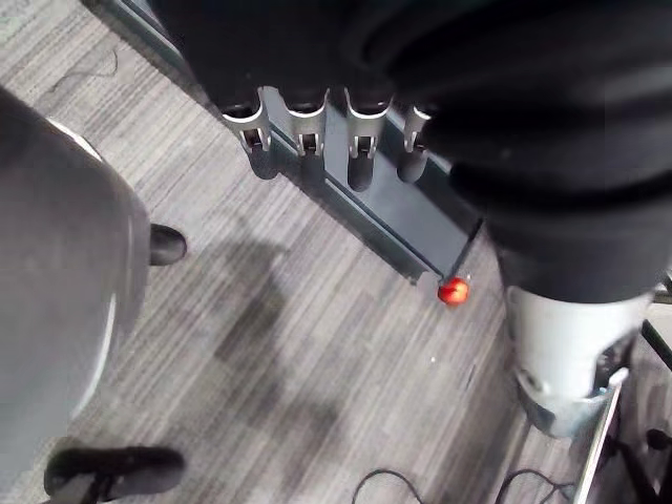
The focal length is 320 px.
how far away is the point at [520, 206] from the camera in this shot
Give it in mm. 70 millimeters
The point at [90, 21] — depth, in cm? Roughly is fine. 51 centimeters
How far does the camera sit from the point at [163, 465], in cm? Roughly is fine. 50 centimeters
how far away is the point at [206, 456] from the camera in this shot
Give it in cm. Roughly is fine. 54 centimeters
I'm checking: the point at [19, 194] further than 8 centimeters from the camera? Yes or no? yes
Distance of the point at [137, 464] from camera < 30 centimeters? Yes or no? no
